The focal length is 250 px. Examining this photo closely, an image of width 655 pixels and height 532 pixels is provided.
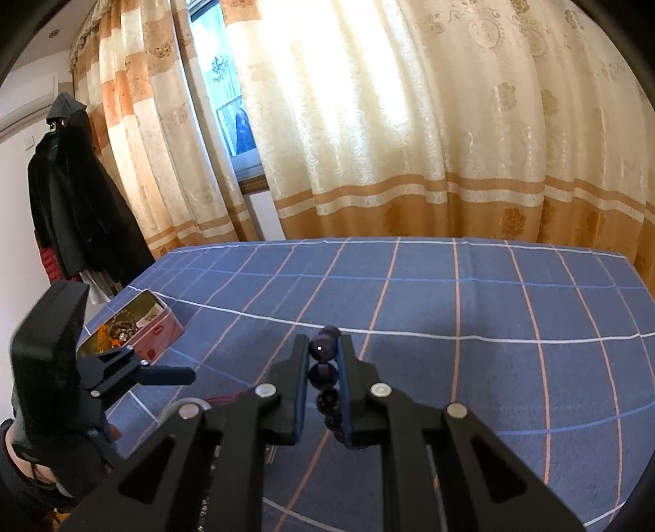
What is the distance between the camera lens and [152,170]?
893 millimetres

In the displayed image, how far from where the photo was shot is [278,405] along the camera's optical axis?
0.074 m

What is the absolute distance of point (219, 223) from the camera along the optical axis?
88.8cm

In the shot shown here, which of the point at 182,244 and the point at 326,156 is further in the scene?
the point at 182,244

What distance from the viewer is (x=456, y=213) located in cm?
62.7

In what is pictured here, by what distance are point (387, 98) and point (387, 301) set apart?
1.904 feet

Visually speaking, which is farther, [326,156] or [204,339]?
[326,156]

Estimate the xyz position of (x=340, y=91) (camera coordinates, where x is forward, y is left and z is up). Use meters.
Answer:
(0.525, -0.056, 0.497)

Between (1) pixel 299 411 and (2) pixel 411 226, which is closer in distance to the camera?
(1) pixel 299 411

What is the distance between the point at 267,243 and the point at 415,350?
381 millimetres

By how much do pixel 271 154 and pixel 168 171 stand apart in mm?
569

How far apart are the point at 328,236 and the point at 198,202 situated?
0.526 metres

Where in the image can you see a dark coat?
(70,197)

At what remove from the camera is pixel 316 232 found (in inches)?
34.39

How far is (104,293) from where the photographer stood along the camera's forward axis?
0.917 meters

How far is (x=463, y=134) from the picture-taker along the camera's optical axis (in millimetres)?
487

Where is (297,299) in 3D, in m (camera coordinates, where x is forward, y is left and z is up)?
(0.330, 0.029, -0.027)

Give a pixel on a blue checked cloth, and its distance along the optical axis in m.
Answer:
[471,295], 0.248 m

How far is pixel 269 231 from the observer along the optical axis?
1.030m
